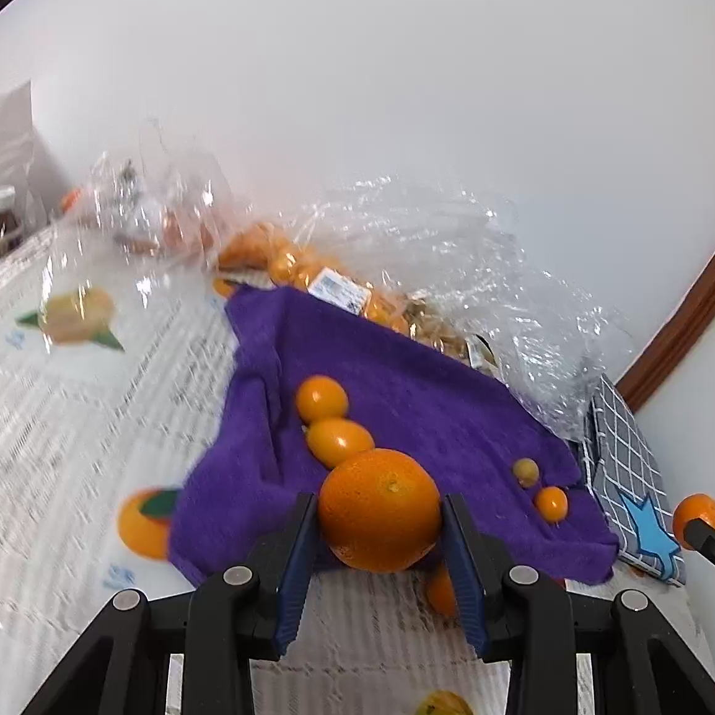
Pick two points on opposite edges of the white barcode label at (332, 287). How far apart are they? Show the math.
Real span ≈ 5.9 cm
Opposite edges: (315, 278), (364, 304)
Span in pixels = √((364 - 315)² + (304 - 278)²) = 55 px
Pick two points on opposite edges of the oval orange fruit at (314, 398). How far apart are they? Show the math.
Real span ≈ 3.3 cm
Opposite edges: (295, 402), (346, 393)
Span in pixels = √((346 - 295)² + (402 - 393)²) = 52 px
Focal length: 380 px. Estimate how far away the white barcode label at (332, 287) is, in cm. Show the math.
Distance from the camera = focal length · real span / span in pixels = 380 · 5.9 / 55 = 40.8 cm
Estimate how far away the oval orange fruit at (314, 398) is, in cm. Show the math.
Distance from the camera = focal length · real span / span in pixels = 380 · 3.3 / 52 = 24.1 cm
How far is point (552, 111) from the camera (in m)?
0.362
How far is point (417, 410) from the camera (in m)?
0.342
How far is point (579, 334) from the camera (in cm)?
36.5
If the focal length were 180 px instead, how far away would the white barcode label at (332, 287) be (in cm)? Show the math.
Distance from the camera = focal length · real span / span in pixels = 180 · 5.9 / 55 = 19.3 cm
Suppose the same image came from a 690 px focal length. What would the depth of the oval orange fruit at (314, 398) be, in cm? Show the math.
Distance from the camera = focal length · real span / span in pixels = 690 · 3.3 / 52 = 43.8 cm
